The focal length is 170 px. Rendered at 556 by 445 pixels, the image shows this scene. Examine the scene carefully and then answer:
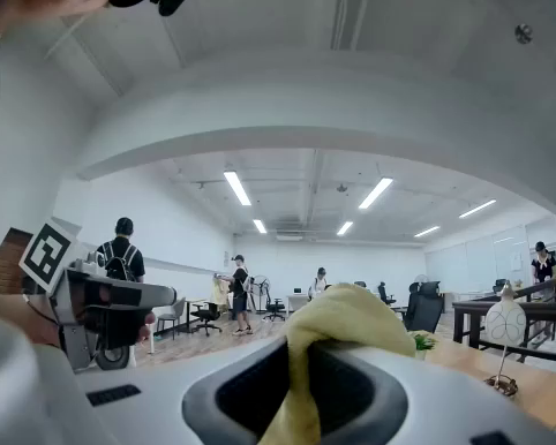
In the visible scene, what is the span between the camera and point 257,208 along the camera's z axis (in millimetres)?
5298

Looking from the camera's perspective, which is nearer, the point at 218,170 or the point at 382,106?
the point at 382,106

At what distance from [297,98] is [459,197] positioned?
5644mm

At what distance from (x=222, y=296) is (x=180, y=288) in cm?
112.2

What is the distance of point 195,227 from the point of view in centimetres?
436.4

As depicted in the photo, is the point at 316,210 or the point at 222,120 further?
the point at 316,210

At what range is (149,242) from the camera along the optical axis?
289.7 centimetres

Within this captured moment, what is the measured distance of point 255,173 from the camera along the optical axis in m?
3.671

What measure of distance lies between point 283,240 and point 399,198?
13.231 ft

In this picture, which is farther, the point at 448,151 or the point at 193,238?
the point at 193,238

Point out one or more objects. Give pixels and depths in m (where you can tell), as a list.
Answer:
- plant [426, 341]: 0.496 m
- cloth [330, 311]

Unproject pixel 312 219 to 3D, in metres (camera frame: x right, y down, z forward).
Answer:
(1.152, -0.111, 5.883)

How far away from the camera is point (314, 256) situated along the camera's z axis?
585.1cm

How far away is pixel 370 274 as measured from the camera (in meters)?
5.426

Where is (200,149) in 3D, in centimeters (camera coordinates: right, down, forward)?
(-62.6, -59.4, 134.7)

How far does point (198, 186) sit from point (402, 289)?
7.121m

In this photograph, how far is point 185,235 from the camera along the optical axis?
3.961 m

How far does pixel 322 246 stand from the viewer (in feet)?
19.467
